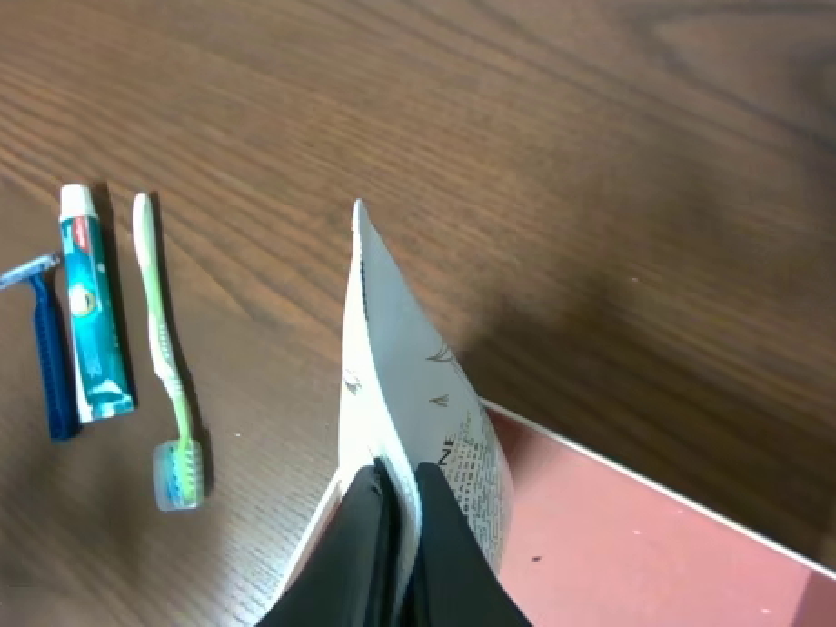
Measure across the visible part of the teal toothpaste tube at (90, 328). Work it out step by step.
Physical span ≈ 14.5 cm
Opposite edges: (63, 187), (108, 417)
Span in pixels = √((108 - 63)² + (417 - 187)²) = 234 px
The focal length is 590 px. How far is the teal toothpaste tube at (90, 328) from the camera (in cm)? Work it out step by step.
Distance = focal length × physical span / span in pixels = 590 × 14.5 / 234 = 36.6 cm
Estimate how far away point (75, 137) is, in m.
0.395
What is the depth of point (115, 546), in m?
0.325
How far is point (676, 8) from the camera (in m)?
0.324
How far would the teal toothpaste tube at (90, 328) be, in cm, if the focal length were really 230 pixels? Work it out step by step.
Distance = focal length × physical span / span in pixels = 230 × 14.5 / 234 = 14.3 cm
